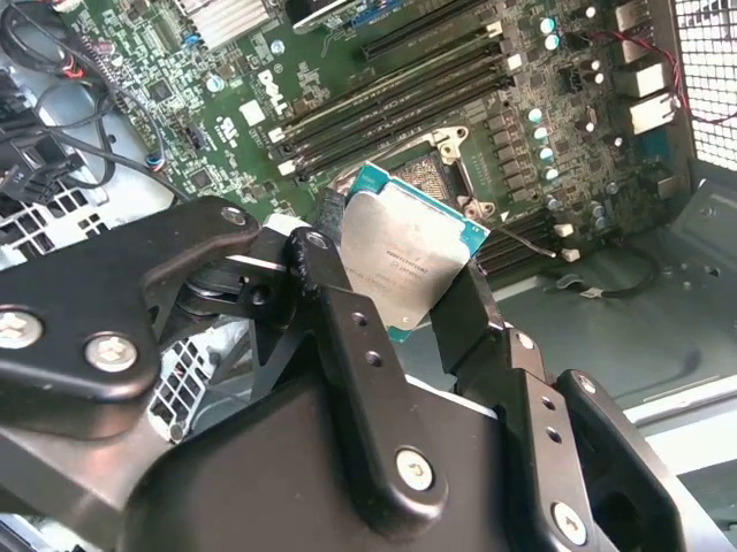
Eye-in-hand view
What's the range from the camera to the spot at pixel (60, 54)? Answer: 10.8in
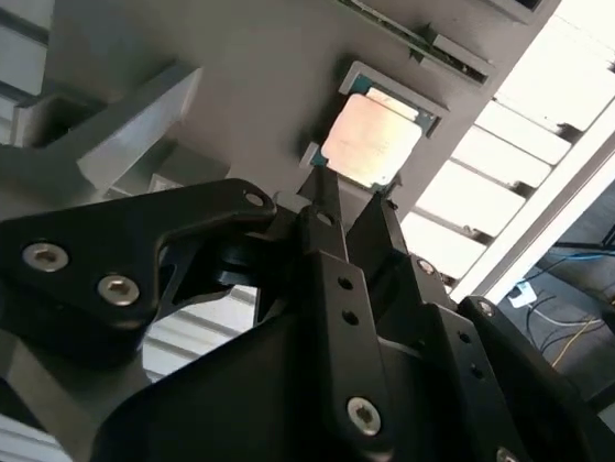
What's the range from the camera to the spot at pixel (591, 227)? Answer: 47.0in
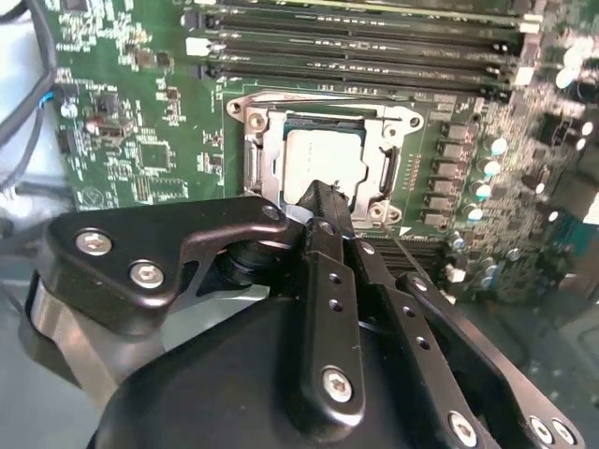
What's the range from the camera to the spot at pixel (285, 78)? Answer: 7.3in
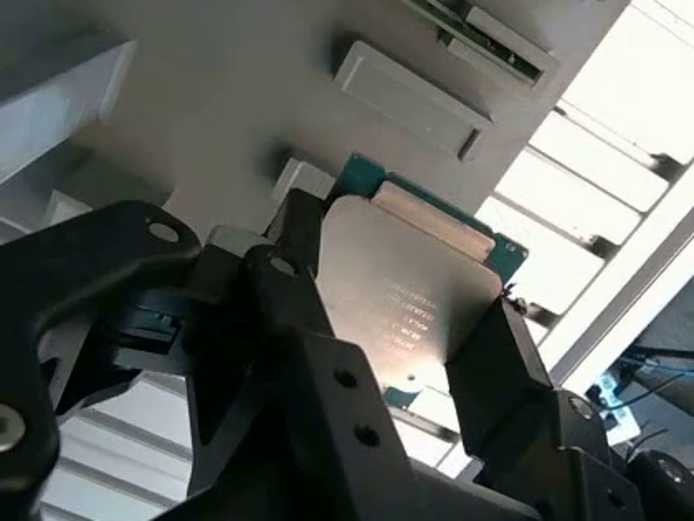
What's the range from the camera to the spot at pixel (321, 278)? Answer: 5.5in
